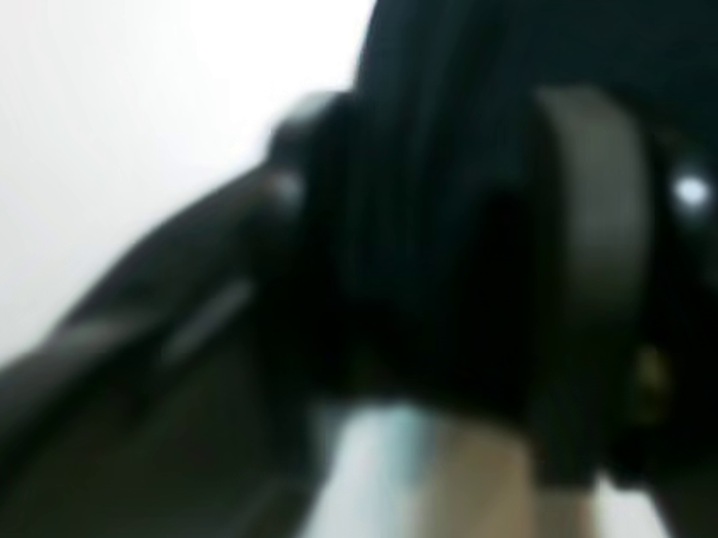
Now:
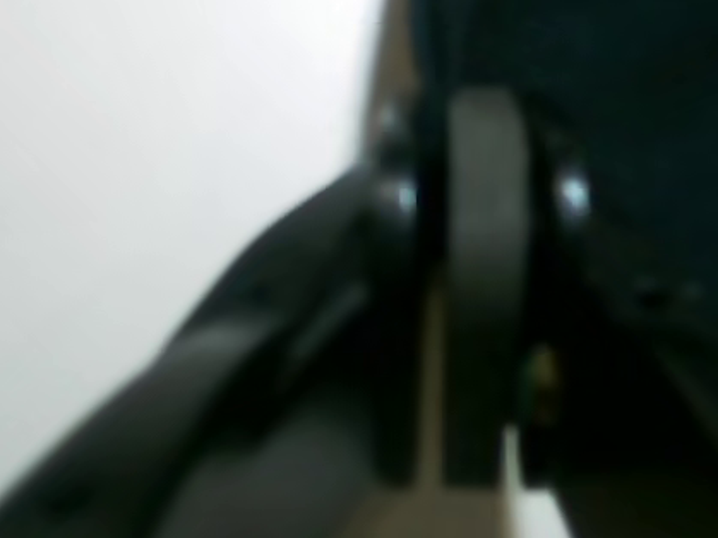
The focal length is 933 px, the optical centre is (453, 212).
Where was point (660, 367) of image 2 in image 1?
on the gripper
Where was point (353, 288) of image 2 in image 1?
on the gripper
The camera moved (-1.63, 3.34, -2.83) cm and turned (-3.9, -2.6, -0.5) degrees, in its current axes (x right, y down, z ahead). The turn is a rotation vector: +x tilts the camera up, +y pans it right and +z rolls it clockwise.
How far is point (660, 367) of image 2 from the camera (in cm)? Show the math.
Match in image 1: it moves with the camera, so can't triangulate
Depth ≈ 7.8 cm
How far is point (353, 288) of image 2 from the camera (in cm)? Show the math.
Match in image 1: it moves with the camera, so can't triangulate
Depth ≈ 8.8 cm
